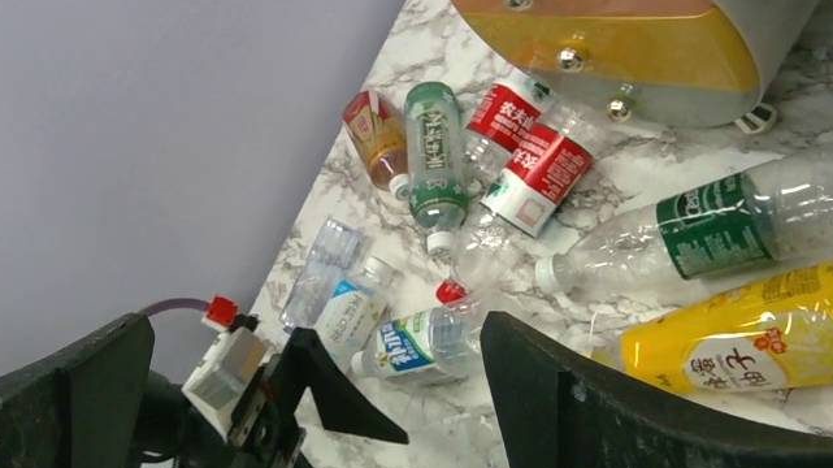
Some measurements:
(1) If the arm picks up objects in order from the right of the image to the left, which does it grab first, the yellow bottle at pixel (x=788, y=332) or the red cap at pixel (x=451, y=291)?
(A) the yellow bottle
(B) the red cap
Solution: (A) the yellow bottle
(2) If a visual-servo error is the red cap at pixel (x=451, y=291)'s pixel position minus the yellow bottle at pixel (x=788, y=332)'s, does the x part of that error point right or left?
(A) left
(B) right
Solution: (A) left
